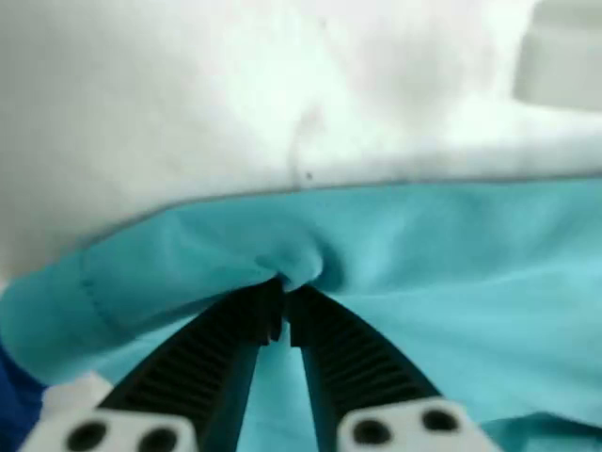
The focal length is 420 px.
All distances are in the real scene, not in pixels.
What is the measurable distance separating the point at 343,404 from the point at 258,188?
5.2 centimetres

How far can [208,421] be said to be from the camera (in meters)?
0.08

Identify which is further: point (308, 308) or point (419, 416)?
point (308, 308)

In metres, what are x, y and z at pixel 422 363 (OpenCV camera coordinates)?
(0.045, 0.050, 0.157)

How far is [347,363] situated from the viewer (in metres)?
0.09

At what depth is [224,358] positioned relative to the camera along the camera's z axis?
3.76 inches

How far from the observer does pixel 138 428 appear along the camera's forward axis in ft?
0.24

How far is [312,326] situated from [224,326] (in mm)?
22

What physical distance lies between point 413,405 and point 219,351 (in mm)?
44

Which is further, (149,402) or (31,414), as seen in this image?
(31,414)

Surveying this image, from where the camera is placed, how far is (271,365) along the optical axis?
139mm

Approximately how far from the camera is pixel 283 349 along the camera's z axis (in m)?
0.14

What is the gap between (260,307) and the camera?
115 millimetres

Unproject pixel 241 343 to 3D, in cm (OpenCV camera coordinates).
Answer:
(-1.4, 2.8, 10.1)

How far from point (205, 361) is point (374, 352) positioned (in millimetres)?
38

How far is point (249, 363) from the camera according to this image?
10.8 cm

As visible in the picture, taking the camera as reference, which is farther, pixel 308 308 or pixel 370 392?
pixel 308 308

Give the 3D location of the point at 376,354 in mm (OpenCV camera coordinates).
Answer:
(17, 29, 95)

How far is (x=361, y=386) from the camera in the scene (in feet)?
0.28
